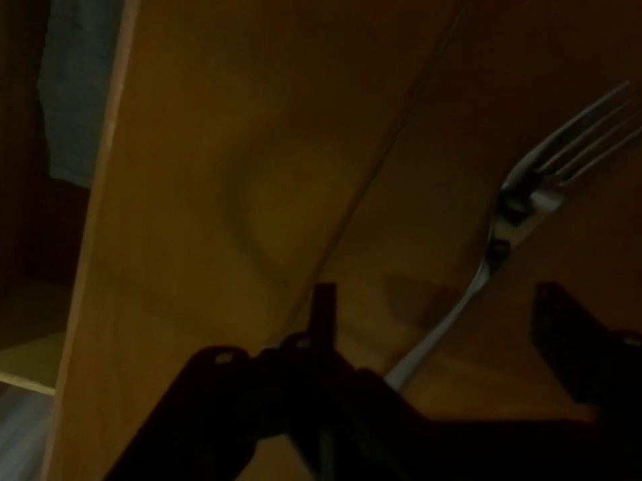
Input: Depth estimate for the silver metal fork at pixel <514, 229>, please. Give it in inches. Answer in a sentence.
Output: The camera is separated from the silver metal fork at pixel <514, 229> by 6.5 inches.
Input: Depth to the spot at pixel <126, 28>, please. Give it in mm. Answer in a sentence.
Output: In camera coordinates, the spot at pixel <126, 28> has a depth of 145 millimeters.
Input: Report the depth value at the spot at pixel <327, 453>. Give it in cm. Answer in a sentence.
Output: The spot at pixel <327, 453> is at a depth of 10.2 centimeters.
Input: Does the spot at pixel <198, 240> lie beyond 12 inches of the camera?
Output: No.
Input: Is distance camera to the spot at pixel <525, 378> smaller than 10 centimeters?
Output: No.
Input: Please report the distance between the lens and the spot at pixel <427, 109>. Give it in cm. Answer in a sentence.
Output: The depth of the spot at pixel <427, 109> is 14.6 centimeters.
